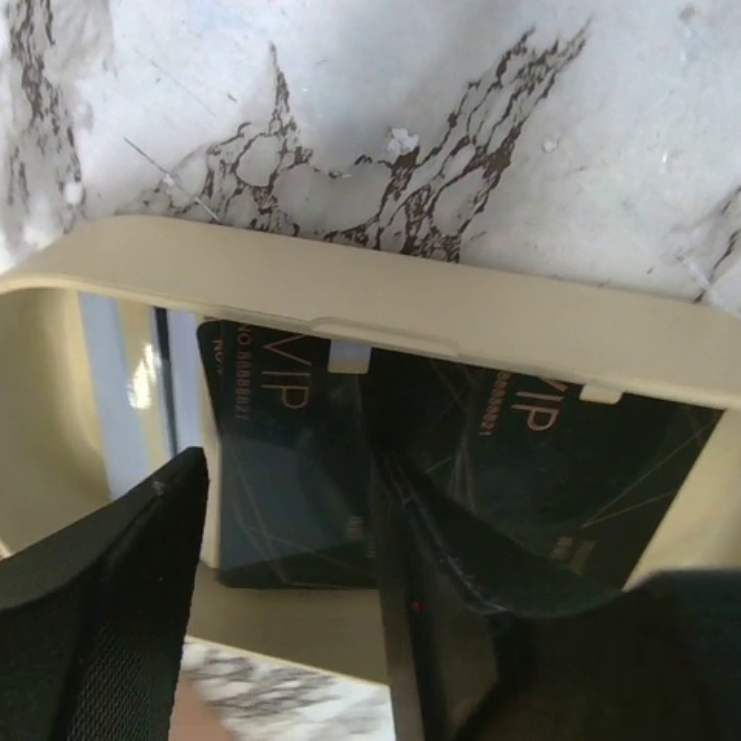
- the dark VIP card at 294,454 range from camera: 15.5cm
- side offset the dark VIP card at 294,454: Right: 0.1cm
